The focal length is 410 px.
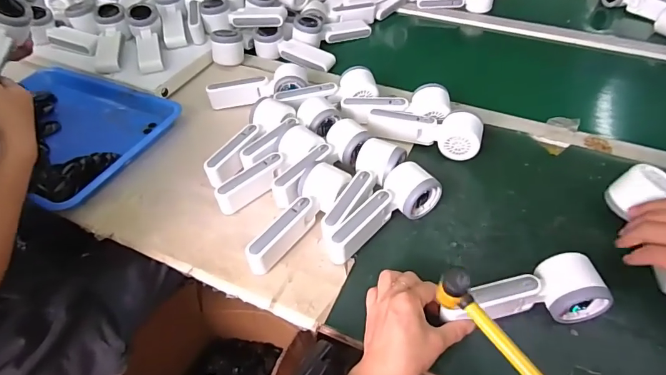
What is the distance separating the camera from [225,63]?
0.79 metres

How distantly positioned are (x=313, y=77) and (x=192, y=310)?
0.54 m

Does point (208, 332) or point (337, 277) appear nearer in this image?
point (337, 277)

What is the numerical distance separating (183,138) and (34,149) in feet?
0.68

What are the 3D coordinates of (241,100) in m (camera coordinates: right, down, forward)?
(-0.155, -0.146, 0.697)

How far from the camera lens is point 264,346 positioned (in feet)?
3.33

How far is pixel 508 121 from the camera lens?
656 millimetres

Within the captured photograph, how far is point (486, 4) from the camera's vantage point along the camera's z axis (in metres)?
0.92

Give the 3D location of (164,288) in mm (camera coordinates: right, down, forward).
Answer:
(-293, 176, 717)

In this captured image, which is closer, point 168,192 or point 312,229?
point 312,229

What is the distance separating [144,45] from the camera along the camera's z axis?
750mm

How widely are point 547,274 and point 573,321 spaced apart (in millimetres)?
55

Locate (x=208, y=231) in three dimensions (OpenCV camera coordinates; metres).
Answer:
(-0.161, 0.057, 0.534)

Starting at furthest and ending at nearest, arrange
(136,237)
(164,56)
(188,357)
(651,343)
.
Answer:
(188,357)
(164,56)
(136,237)
(651,343)

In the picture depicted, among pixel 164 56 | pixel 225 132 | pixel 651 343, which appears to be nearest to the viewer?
pixel 651 343

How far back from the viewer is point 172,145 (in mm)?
646

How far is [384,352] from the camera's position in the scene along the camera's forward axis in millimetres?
377

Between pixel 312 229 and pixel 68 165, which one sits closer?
pixel 312 229

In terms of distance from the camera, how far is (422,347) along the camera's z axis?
377 mm

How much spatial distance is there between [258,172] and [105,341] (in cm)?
34.2

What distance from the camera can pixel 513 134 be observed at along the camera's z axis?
634 millimetres

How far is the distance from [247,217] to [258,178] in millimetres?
55

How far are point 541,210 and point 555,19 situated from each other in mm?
908
